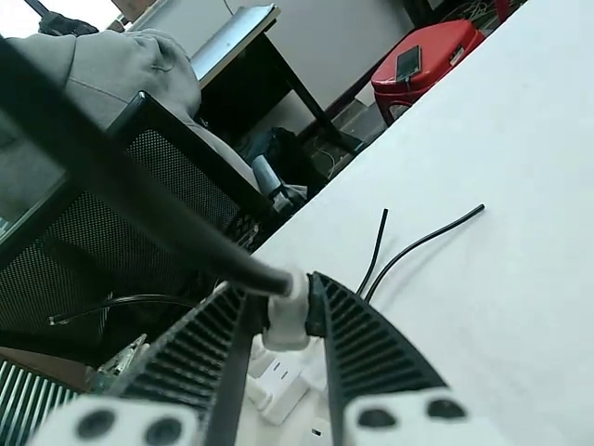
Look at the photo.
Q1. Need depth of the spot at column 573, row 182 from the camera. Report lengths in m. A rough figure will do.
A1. about 0.28 meters

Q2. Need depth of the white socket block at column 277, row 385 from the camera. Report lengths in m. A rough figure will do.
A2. about 0.29 meters

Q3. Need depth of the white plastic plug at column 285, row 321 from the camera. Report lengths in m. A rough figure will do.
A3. about 0.12 meters

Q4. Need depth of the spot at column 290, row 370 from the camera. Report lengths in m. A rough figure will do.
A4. about 0.30 meters

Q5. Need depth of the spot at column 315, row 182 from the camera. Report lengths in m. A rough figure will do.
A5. about 1.30 meters

